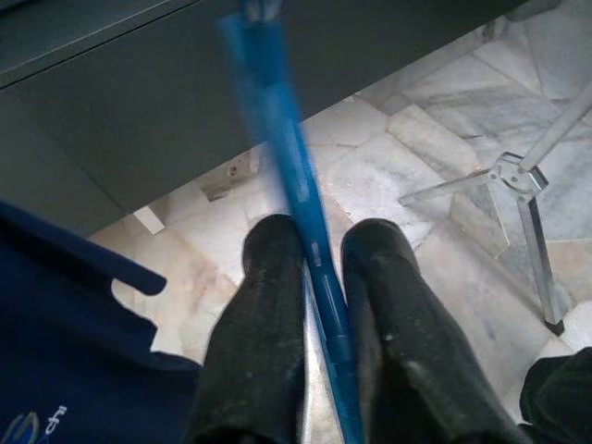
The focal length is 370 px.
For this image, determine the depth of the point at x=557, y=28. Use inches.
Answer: Maybe 44 inches.
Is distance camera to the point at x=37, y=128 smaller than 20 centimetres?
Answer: no
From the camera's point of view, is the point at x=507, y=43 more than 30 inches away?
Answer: yes
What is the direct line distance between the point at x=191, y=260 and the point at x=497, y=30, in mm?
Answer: My estimate is 1126 millimetres.
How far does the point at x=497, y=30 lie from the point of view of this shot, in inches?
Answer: I'd say 45 inches.
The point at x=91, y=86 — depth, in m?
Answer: The point at x=91, y=86 sits about 0.51 metres away.
